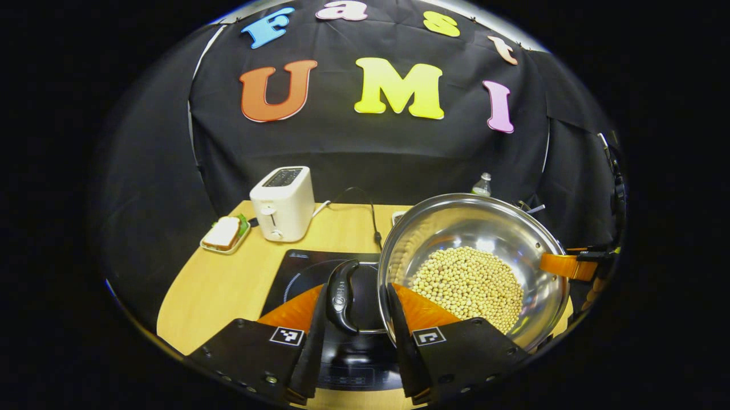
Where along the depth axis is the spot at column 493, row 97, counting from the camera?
approximately 47.6 centimetres
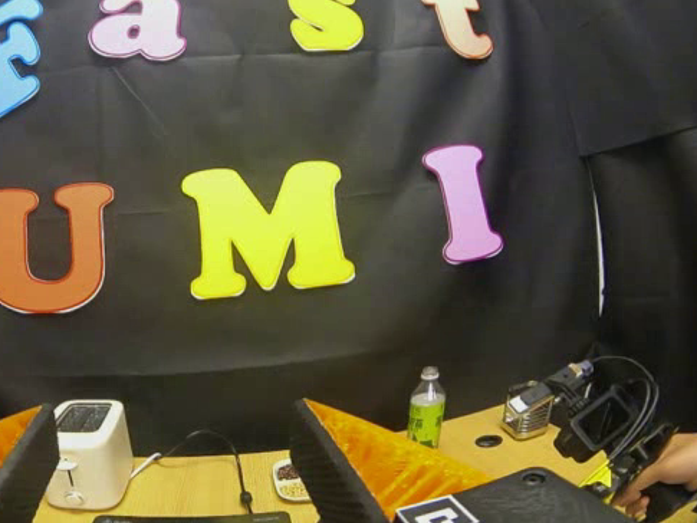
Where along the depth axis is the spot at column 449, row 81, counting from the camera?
approximately 104.9 centimetres
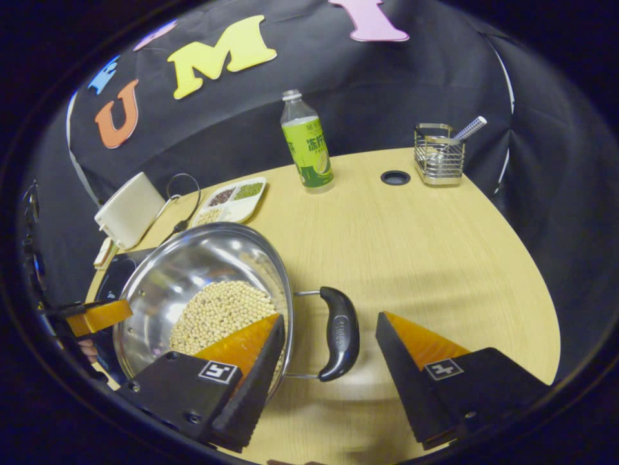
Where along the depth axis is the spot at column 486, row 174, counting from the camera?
approximately 55.9 centimetres
